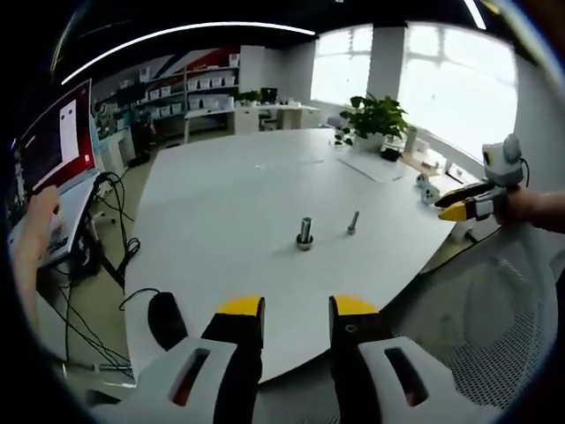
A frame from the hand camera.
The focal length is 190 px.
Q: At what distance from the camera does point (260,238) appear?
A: 15.5 in.
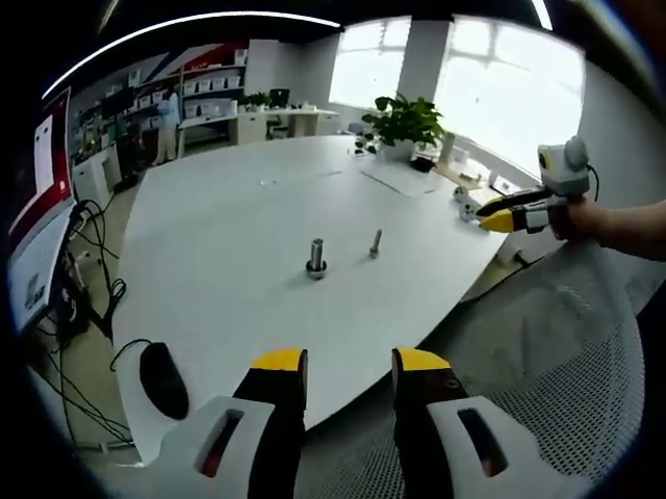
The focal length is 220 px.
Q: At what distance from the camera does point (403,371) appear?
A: 3.3 in.
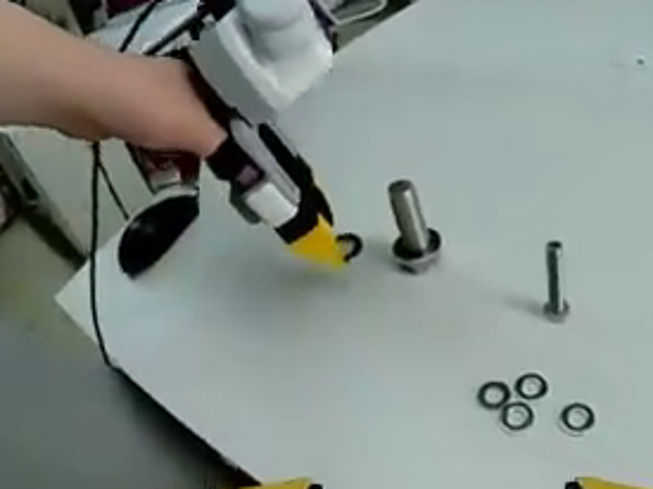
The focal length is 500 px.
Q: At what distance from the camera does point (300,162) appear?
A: 14.2 in.
